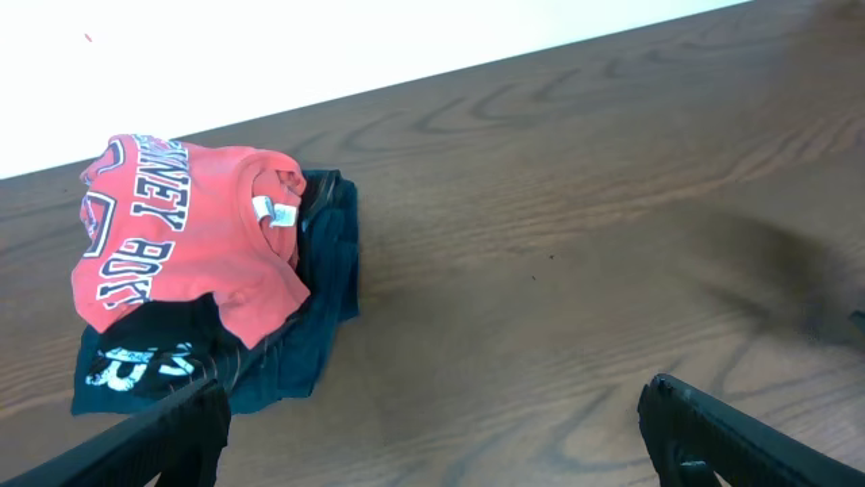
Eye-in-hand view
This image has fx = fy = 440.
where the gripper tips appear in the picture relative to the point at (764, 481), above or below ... above
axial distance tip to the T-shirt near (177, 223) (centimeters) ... 30.1
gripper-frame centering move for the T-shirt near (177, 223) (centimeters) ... left: 24.0 / down: 9.0
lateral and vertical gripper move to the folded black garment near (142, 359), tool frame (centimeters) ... left: 27.8 / down: 20.7
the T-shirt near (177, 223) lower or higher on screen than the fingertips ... higher
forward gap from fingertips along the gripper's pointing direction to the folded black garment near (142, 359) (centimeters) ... 25.0
